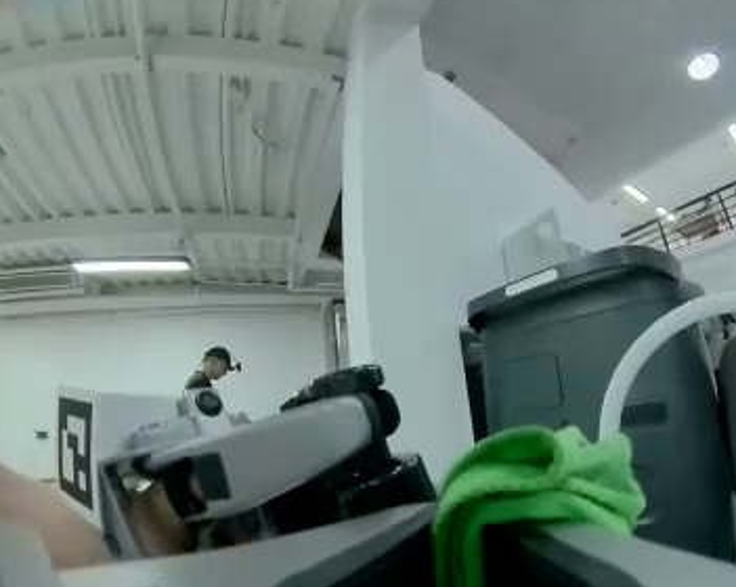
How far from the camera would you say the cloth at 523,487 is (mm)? approximately 68 mm
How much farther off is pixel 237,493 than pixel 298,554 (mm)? approximately 48 mm
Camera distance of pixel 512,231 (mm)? approximately 2295 mm
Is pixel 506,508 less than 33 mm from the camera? no
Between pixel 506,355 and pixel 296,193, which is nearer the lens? pixel 506,355
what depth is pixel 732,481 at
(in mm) approximately 312 mm
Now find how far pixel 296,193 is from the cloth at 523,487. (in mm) approximately 2965 mm
